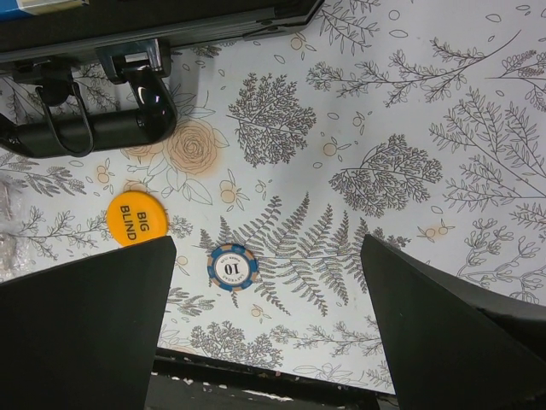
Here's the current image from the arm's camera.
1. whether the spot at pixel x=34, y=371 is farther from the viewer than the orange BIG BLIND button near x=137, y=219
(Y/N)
N
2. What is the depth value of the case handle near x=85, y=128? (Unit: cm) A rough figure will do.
22 cm
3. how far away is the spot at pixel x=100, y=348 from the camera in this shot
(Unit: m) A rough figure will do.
0.08 m
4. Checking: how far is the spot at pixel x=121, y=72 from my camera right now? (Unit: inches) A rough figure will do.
7 in
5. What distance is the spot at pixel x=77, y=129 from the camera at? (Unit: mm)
220 mm
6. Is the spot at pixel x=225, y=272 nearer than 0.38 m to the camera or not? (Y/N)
Y
